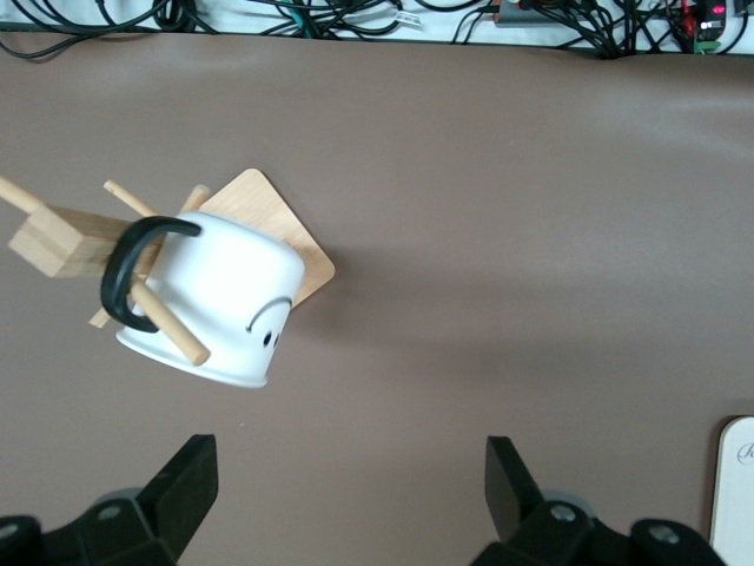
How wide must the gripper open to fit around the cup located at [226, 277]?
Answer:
10.7 cm
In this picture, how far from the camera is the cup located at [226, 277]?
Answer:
26.5 cm
